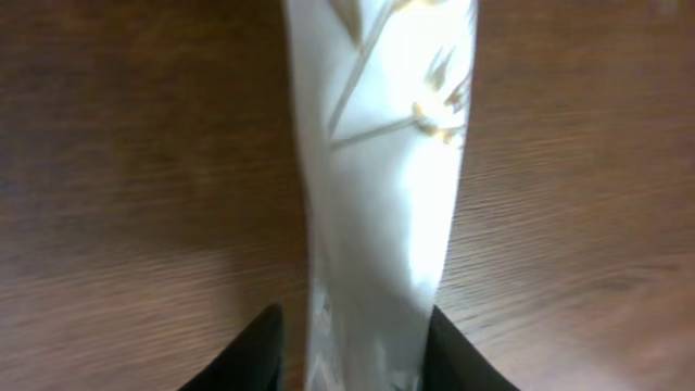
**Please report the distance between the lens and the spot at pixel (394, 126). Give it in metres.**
0.097 m, roughly.

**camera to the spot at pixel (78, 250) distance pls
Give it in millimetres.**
Roughly 92 mm from the viewpoint.

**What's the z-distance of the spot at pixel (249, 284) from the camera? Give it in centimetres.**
It's roughly 11.5 cm from the lens.

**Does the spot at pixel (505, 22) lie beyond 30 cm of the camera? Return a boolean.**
false

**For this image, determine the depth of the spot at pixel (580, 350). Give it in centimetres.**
22.6 cm from the camera.

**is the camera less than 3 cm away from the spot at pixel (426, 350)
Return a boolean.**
false

